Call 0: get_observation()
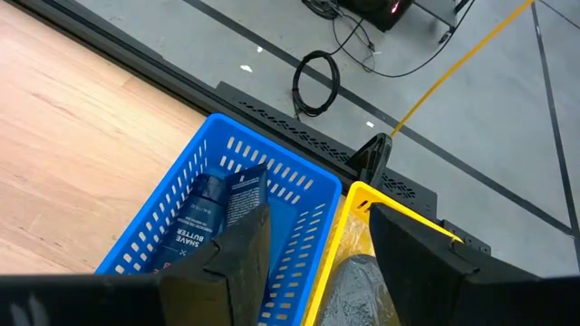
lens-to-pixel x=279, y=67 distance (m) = 1.54
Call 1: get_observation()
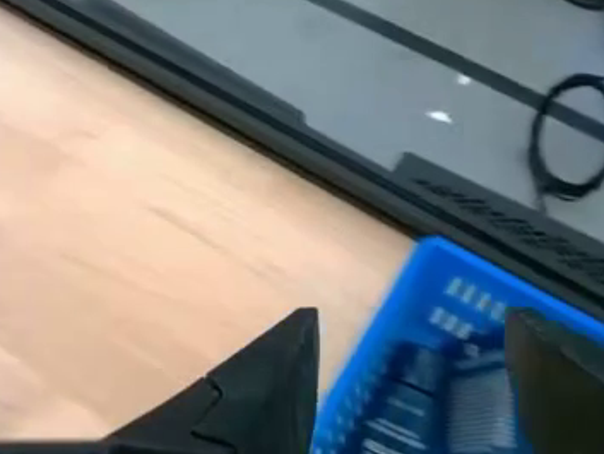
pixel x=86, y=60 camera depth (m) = 0.37
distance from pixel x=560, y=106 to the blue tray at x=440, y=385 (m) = 1.47
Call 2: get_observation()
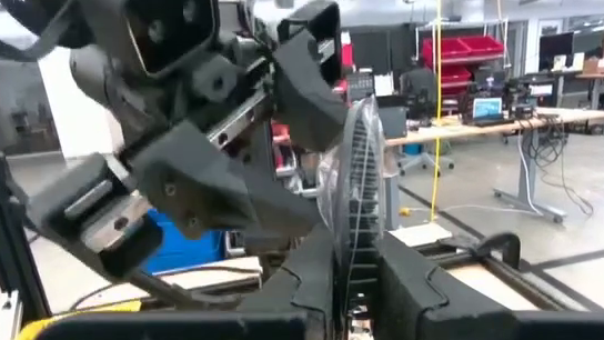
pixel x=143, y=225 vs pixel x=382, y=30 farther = pixel x=382, y=30
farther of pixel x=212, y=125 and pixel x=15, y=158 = pixel x=15, y=158
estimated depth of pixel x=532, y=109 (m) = 2.55
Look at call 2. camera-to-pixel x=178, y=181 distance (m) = 0.15
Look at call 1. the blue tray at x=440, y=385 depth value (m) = 0.23
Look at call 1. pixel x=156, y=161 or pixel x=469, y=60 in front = pixel x=156, y=161
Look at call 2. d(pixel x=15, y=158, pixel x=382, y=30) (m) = 5.20
